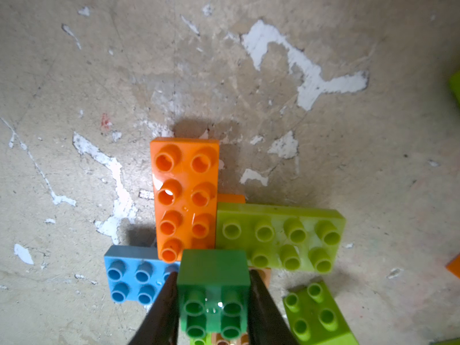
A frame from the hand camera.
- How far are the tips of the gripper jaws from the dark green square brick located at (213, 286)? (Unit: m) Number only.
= 0.014
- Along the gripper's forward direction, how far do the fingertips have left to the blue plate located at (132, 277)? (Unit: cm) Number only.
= 1.4
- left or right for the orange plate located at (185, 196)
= left
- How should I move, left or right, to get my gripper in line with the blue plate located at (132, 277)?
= left
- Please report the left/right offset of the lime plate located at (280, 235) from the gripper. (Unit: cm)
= 3.5 right
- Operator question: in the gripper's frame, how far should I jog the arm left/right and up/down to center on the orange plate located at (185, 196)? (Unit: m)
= 0.013 left and 0.035 up
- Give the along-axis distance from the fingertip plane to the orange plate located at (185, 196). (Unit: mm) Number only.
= 17
